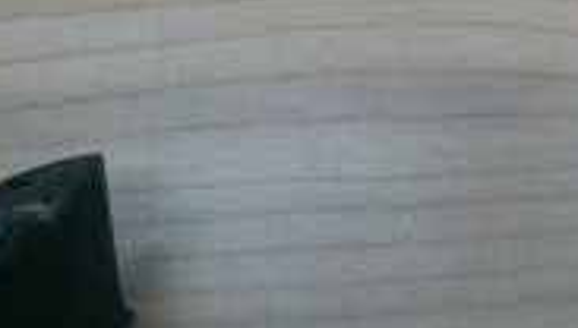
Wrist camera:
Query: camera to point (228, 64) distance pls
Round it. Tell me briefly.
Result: The distance from the camera to point (228, 64) is 5 inches.
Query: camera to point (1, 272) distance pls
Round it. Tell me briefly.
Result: The distance from the camera to point (1, 272) is 3 inches.
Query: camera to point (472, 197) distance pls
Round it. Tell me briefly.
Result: The distance from the camera to point (472, 197) is 4 inches.
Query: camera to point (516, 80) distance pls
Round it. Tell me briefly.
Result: The distance from the camera to point (516, 80) is 4 inches.
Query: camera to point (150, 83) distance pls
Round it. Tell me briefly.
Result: The distance from the camera to point (150, 83) is 5 inches.
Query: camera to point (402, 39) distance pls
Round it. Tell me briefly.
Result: The distance from the camera to point (402, 39) is 5 inches.
